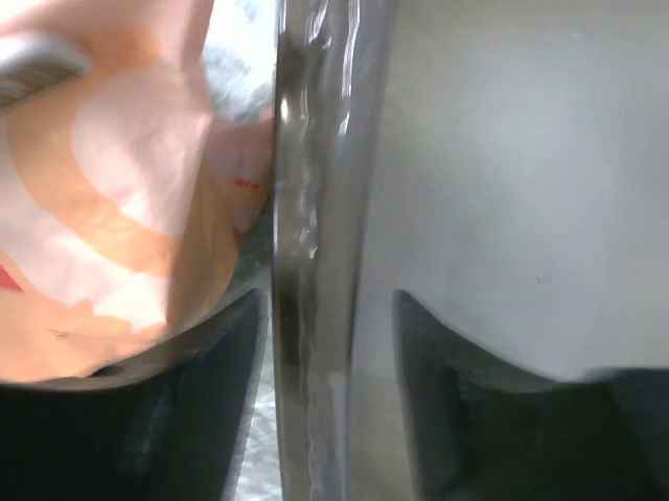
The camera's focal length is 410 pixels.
I need to know: is pixel (385, 135) nearer the camera than pixel (162, 372) is?
Answer:
No
depth of pixel (390, 41)
Report lengths in cm. Number only.
Answer:
18.8
How much distance separates the camera from pixel (55, 209) (cm)? Number only.
Answer:
9.2
Looking at this photo, is pixel (240, 161) or pixel (170, 126) farther from where the picture was taken?
Answer:
pixel (240, 161)
What's the z-distance of pixel (388, 454) from the camera (cm)? Number only.
Answer:
24.7
Pixel (162, 372) to pixel (385, 135), how far (cm)? Number only.
Answer:
15.4
